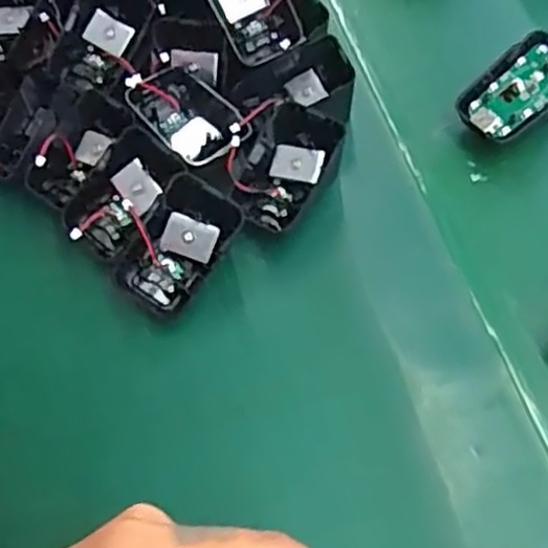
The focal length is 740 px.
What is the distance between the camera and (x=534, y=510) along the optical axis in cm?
32.6

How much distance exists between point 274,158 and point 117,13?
13.5 cm

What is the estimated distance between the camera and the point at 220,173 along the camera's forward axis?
15.57 inches

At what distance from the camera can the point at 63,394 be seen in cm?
37.1

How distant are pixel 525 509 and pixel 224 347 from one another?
159mm

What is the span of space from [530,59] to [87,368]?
30.5cm

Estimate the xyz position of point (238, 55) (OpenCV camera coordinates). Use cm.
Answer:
(-2.1, -12.8, 42.9)

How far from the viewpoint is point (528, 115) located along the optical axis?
1.401 ft

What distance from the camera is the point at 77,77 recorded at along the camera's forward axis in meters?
0.446

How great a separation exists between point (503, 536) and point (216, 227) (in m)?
0.197

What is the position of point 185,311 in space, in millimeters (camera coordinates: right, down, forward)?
(-46, 19, 381)

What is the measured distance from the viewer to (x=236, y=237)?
0.385 meters

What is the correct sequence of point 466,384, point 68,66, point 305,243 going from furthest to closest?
point 68,66 > point 305,243 > point 466,384

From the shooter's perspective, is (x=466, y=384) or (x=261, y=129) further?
(x=261, y=129)

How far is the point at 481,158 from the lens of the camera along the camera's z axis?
1.436 feet

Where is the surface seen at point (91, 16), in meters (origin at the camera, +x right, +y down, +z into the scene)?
(-0.110, -0.155, 0.438)

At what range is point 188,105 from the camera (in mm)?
429

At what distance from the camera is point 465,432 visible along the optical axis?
1.127ft

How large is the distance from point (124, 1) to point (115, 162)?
0.348ft

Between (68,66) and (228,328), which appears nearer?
(228,328)

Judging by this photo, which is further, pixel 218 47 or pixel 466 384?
pixel 218 47

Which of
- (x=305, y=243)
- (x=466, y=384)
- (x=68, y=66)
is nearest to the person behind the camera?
(x=466, y=384)

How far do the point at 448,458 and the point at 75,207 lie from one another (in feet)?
0.764
